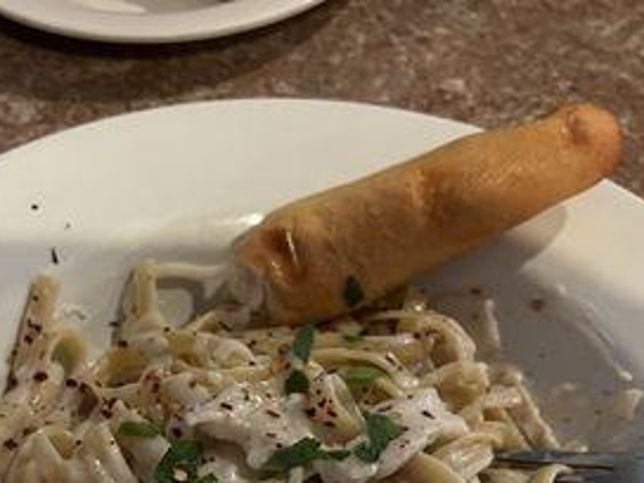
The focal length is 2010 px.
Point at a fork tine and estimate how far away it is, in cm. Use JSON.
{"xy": [557, 458], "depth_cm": 50.8}
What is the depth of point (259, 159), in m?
0.545
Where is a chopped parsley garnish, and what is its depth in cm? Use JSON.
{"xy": [299, 455], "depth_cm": 48.7}
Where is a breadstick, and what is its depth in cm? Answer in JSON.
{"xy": [420, 214], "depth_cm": 52.2}
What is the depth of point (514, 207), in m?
0.521
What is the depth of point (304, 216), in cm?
52.3
